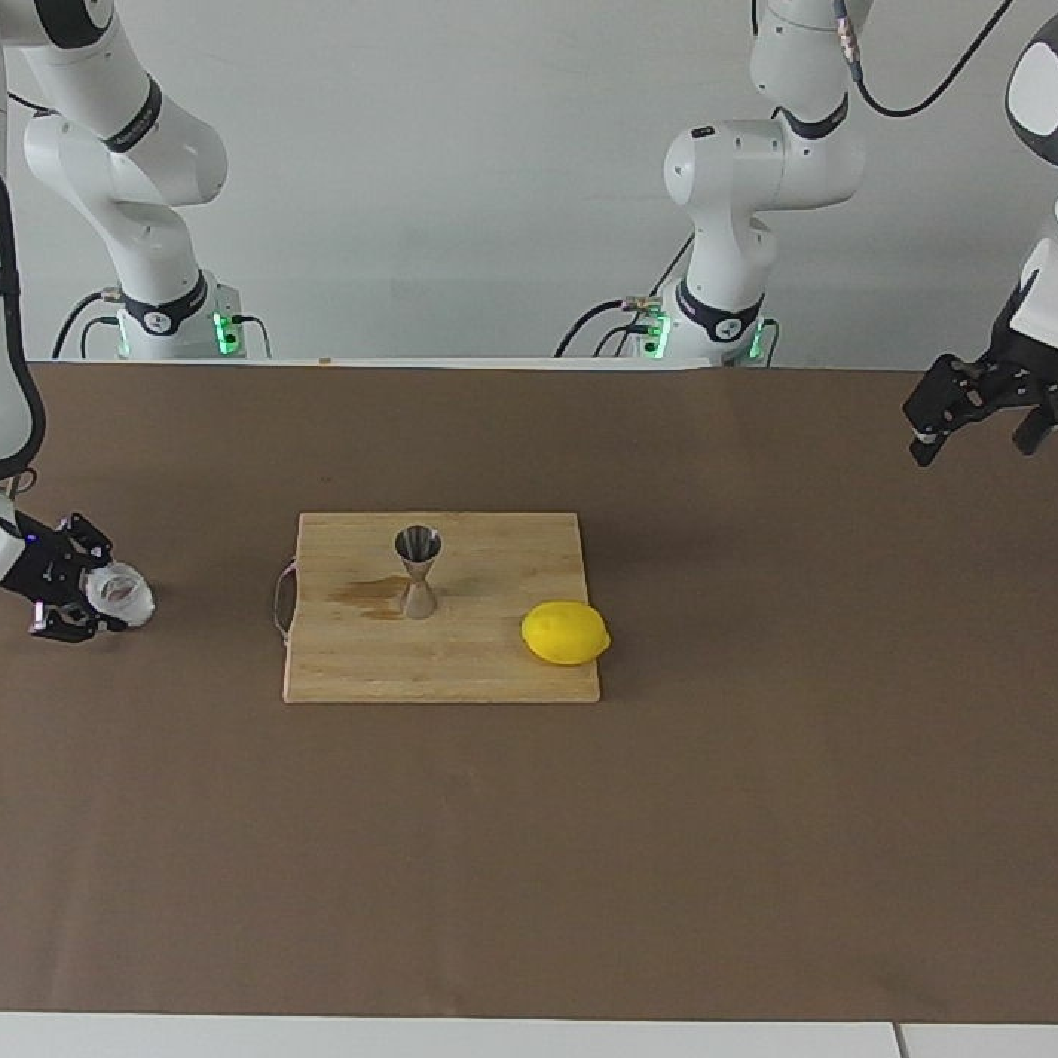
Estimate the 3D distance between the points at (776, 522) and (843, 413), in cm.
21.9
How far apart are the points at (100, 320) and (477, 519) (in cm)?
72.2
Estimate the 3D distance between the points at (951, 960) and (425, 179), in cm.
146.3
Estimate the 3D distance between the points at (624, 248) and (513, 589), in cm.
109.6
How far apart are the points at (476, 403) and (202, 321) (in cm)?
43.2
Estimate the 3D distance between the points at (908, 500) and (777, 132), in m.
0.476
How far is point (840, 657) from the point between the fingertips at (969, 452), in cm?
31.0
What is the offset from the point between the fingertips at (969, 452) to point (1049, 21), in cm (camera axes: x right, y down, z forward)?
-4.9, -26.1, -16.7
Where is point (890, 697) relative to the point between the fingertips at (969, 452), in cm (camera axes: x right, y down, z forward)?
4.3, 24.0, 21.2
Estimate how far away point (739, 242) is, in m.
1.195
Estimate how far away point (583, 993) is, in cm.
79.3
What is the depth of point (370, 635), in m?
0.983
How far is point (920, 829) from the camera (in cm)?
88.1
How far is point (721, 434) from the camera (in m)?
1.175
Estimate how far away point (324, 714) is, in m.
0.944
